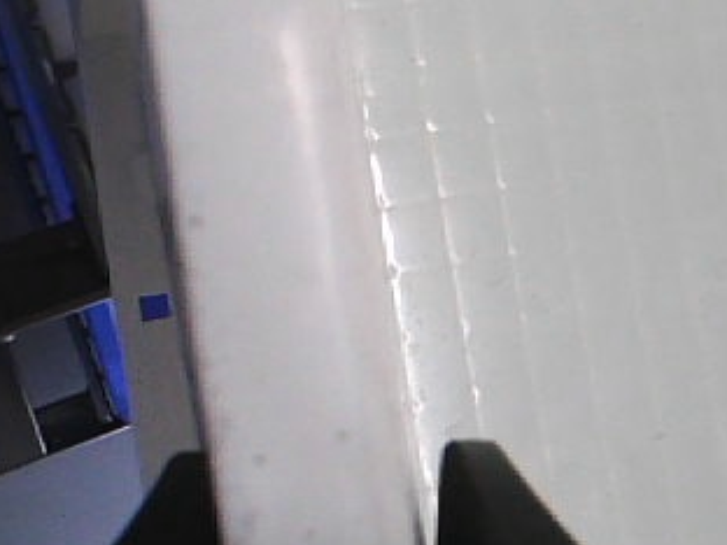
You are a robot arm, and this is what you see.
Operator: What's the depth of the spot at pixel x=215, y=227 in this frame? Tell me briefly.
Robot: Roughly 9.3 centimetres from the viewpoint.
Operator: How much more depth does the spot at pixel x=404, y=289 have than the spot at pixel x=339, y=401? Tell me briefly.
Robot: That's about 18.8 centimetres.
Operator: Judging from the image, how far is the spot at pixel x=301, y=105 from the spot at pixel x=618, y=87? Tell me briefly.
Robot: approx 26.1 centimetres
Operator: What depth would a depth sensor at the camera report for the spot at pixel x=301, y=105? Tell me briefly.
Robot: I'd say 9.6 centimetres.
